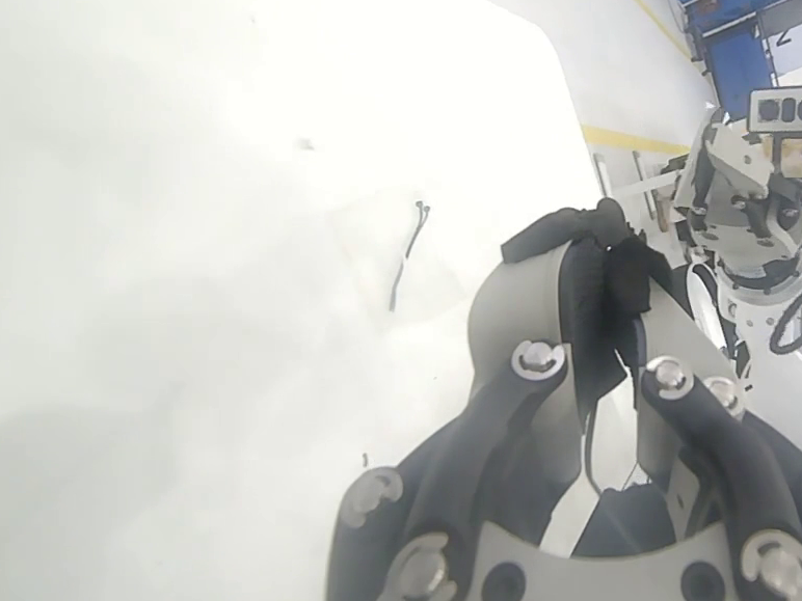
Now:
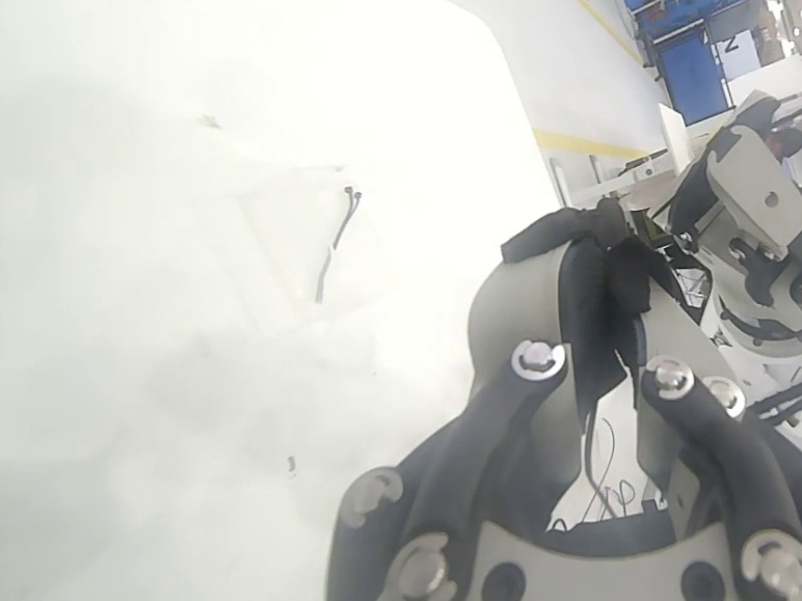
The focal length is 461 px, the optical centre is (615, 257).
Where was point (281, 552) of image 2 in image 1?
hidden
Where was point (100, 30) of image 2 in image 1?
[219, 65]
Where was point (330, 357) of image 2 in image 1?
[400, 363]
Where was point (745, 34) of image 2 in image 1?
[799, 28]
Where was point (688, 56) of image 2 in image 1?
[737, 50]
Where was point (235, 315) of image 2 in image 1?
[323, 324]
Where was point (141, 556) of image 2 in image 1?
[247, 540]
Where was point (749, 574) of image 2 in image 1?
on the gripper
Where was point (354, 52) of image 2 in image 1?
[427, 70]
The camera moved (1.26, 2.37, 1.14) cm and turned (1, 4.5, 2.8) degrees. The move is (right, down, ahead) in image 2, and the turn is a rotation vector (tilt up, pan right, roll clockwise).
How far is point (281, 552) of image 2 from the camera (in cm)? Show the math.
Same point in image 1: hidden, so can't triangulate
Depth by eye ≈ 24.8 cm
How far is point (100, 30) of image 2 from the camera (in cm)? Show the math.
Same point in image 1: (219, 65)
Lens distortion: small
Without the rotation = (219, 65) rotated by (-1, -4.5, -2.8) degrees = (145, 82)
Shift in y = 82 - 30 = 52 px
Pixels from centre = 82 - 257 = -175 px
Depth = (focal length * move down - pixels from centre * move ahead) / shift = (461 * 2.37 - (-175) * 1.14) / 52 = (1092.57 - (-199.5)) / 52 = 1292.07 / 52 = 24.8 cm
